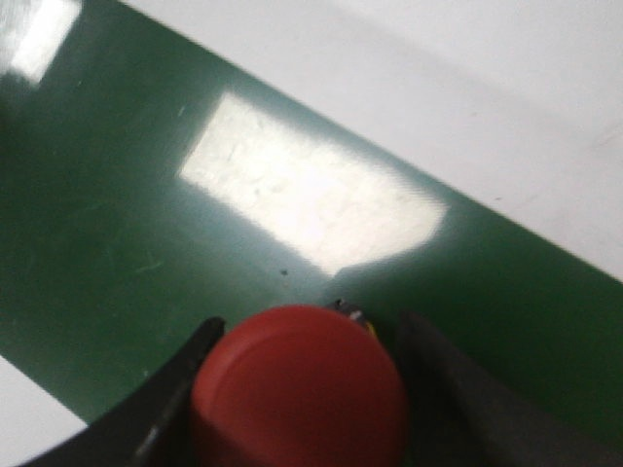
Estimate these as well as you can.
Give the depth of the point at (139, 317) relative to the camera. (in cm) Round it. I'd estimate 18 centimetres.
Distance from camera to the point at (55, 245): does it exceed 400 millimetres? no
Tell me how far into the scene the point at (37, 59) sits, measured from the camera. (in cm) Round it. Estimated at 20 centimetres.
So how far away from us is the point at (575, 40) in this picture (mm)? It's 240 millimetres away.
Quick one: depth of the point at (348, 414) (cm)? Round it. About 8 centimetres.
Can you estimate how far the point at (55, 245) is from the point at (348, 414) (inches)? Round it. Close to 6 inches.
